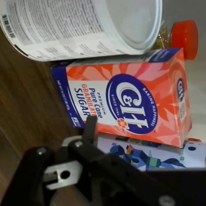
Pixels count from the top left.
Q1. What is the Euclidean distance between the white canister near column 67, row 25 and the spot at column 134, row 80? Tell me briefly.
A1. Looks like 8.0 centimetres.

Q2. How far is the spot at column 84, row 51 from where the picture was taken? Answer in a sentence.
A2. I'd say 20.1 centimetres.

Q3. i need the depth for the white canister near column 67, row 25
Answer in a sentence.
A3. It's roughly 17.7 centimetres from the lens.

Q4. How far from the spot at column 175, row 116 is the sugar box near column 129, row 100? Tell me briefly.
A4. Roughly 5.1 centimetres in a straight line.

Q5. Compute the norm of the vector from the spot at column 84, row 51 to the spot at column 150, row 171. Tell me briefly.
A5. About 13.8 centimetres apart.

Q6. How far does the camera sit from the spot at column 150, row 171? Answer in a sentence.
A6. I'd estimate 9.6 centimetres.

